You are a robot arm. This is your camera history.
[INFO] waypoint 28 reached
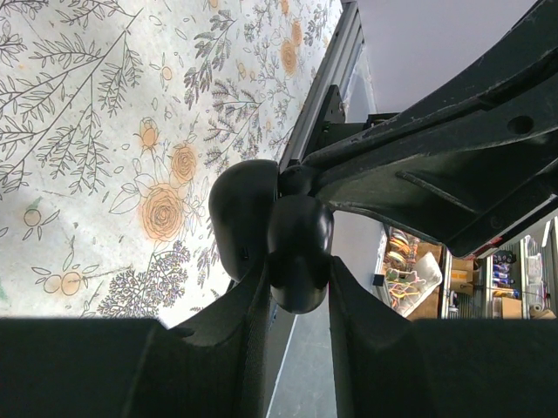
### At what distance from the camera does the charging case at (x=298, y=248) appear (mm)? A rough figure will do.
121 millimetres

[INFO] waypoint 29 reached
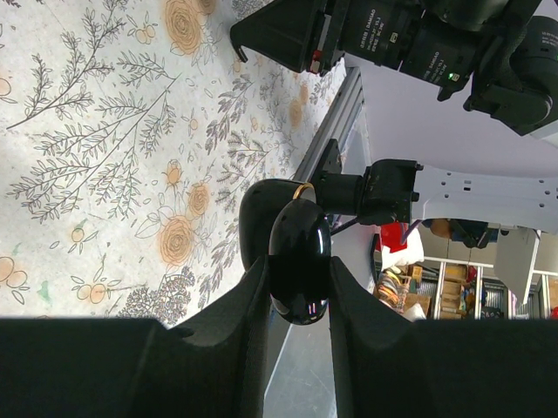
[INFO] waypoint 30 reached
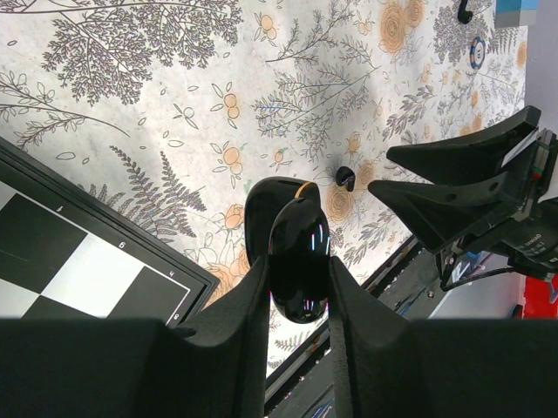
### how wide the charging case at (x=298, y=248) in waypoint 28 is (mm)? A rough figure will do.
22 millimetres

